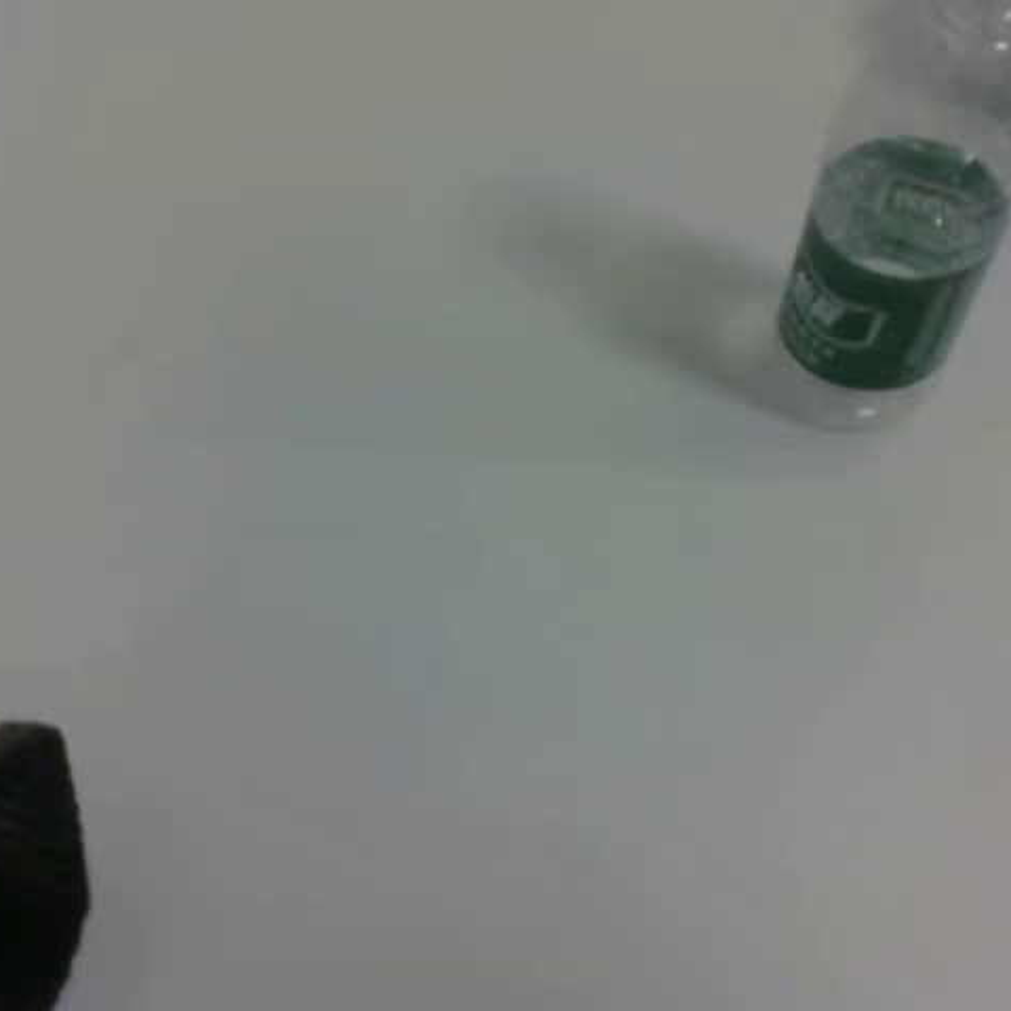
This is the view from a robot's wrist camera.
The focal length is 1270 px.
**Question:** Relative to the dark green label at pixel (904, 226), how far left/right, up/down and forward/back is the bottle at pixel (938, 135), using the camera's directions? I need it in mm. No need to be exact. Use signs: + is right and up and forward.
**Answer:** (4, 20, -13)

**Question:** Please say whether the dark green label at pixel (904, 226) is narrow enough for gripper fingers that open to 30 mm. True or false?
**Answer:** False

